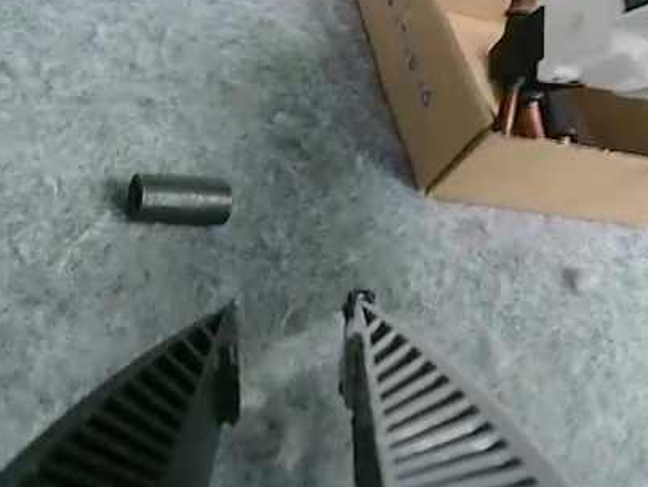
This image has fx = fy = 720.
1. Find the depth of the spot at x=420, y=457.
About 0.090m
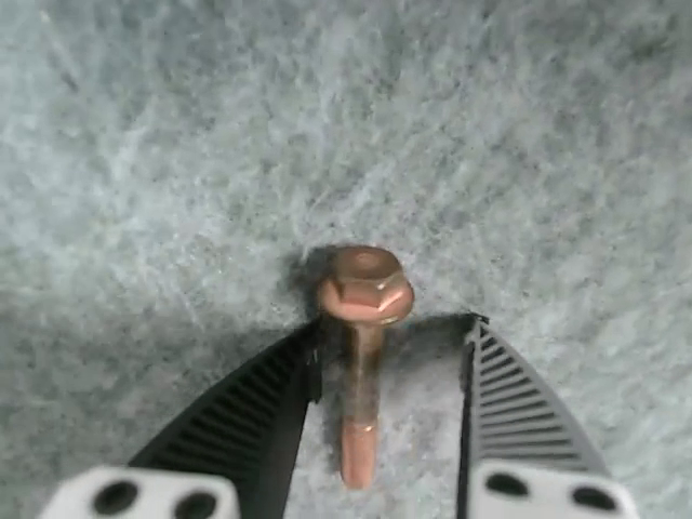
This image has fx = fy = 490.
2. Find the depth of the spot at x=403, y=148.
About 0.095m
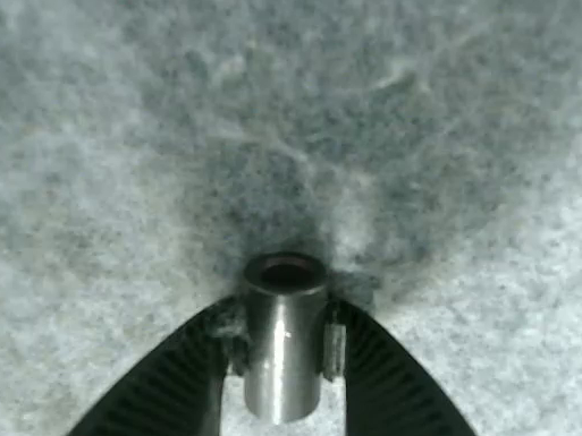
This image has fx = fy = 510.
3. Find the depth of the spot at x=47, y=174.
About 0.126m
